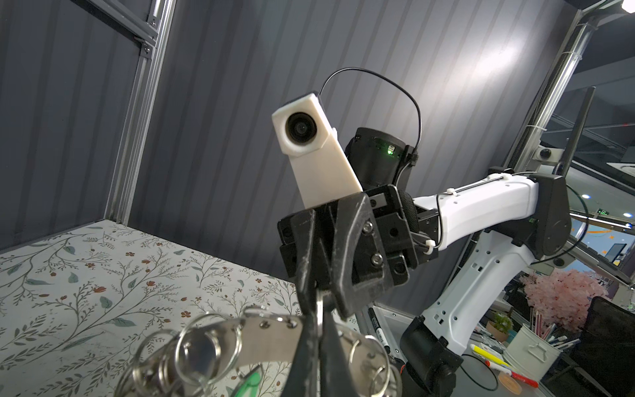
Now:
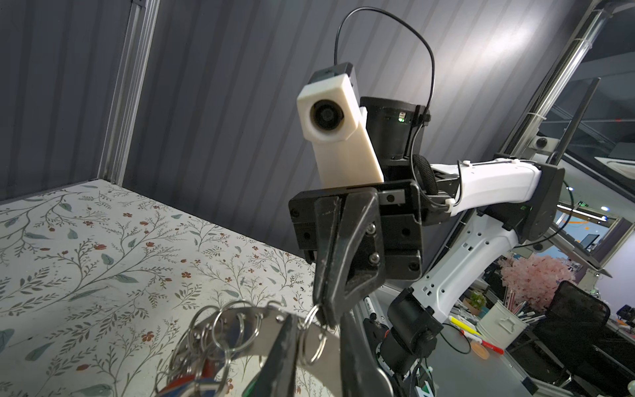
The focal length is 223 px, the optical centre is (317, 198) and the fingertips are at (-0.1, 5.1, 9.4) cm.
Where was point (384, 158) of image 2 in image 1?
[369, 184]
